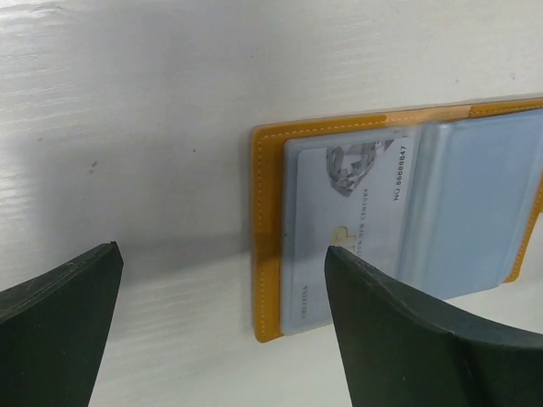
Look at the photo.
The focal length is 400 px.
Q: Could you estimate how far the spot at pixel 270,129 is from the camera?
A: 15.0 cm.
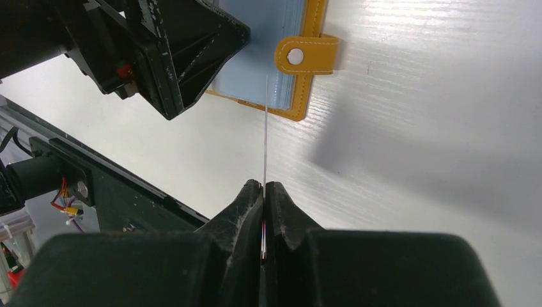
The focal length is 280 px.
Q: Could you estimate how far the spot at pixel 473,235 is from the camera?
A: 16.6 cm.
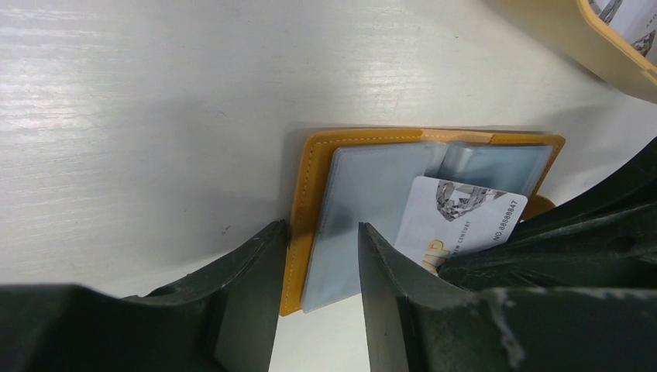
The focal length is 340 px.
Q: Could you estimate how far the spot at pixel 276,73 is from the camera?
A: 11.3 cm.
